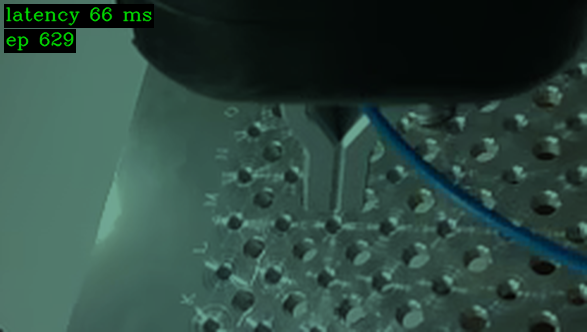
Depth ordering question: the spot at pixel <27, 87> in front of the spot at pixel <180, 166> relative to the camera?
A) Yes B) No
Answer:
B
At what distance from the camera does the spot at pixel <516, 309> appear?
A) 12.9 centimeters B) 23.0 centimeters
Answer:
B
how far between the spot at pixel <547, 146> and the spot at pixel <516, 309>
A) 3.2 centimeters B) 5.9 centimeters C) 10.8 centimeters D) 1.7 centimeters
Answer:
B
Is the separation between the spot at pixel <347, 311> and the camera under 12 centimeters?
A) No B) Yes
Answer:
A
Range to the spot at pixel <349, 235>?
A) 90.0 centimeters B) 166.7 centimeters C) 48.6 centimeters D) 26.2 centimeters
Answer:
D
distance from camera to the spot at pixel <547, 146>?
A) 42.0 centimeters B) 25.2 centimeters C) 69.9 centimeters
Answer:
B
